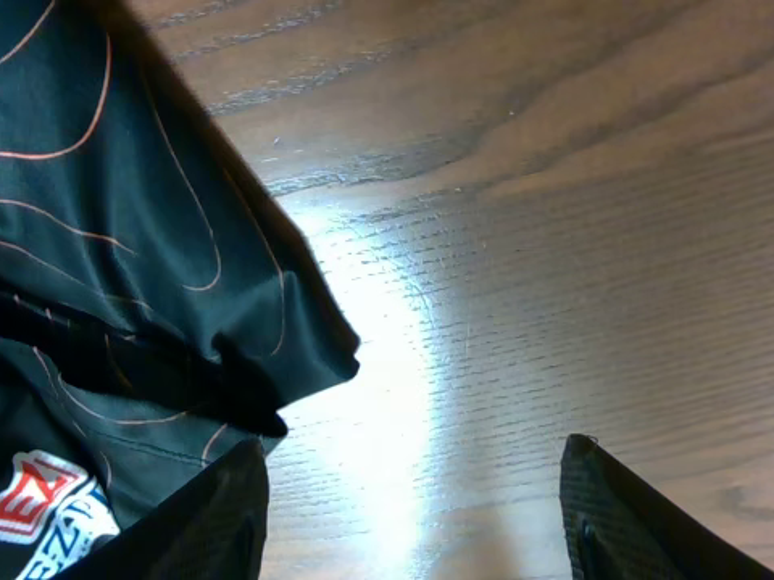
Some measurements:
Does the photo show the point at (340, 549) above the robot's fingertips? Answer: No.
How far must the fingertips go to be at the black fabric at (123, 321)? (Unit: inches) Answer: 5.6 in.
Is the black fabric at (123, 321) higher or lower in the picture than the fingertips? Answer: Higher.
